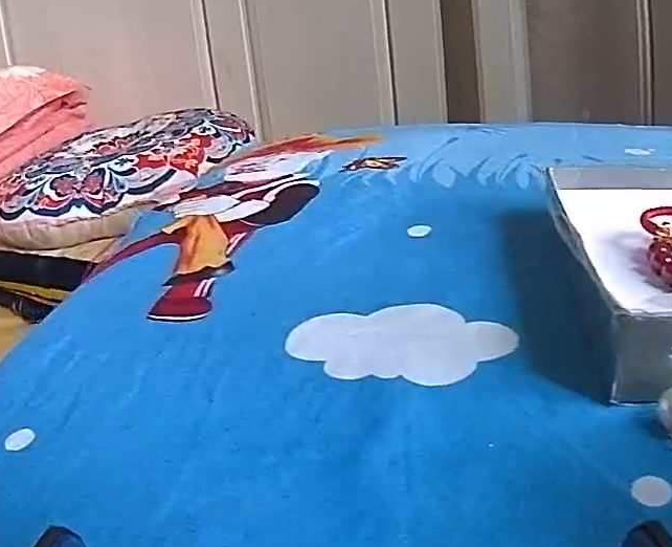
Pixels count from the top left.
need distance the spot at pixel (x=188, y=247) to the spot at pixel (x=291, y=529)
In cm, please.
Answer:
Around 24.4 cm
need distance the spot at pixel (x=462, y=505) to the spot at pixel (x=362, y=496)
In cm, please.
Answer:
Around 2.8 cm
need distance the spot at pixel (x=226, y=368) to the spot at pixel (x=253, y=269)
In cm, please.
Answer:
Around 9.6 cm
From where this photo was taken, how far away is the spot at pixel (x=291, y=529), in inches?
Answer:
Around 6.5 in
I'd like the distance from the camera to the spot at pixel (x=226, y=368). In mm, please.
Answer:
Around 248 mm
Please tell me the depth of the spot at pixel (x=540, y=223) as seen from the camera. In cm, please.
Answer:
Around 34.9 cm
